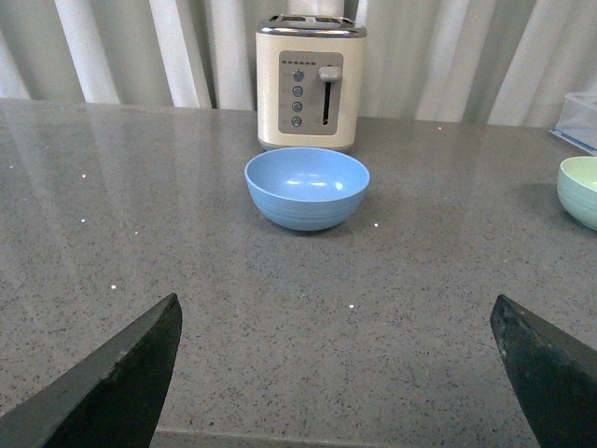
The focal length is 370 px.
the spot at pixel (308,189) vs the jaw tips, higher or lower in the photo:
higher
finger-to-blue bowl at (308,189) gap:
0.377 m
